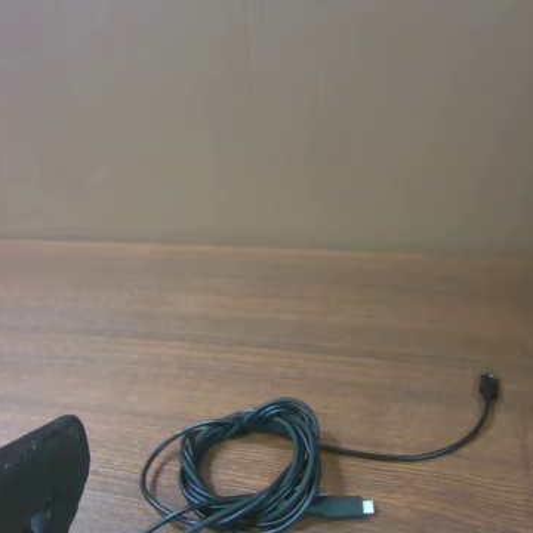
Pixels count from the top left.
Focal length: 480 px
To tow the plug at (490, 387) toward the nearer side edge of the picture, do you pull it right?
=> yes
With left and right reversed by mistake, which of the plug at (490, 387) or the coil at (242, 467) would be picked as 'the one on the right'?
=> the coil
